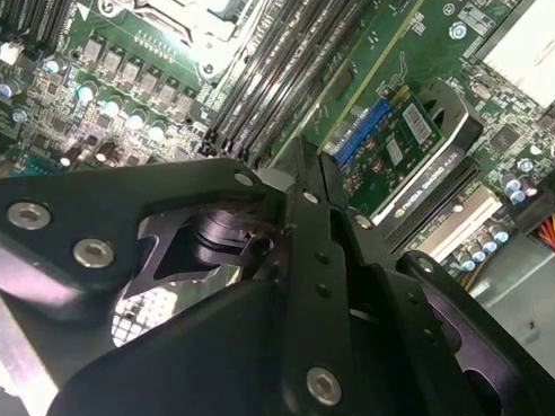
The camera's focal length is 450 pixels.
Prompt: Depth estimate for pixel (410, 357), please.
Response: 80 millimetres.

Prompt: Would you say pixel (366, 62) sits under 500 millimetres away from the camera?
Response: Yep.

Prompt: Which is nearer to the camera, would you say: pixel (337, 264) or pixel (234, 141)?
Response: Pixel (337, 264).

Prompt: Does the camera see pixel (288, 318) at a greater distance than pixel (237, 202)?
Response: Nope.

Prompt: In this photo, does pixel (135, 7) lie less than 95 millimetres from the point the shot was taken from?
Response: Nope.

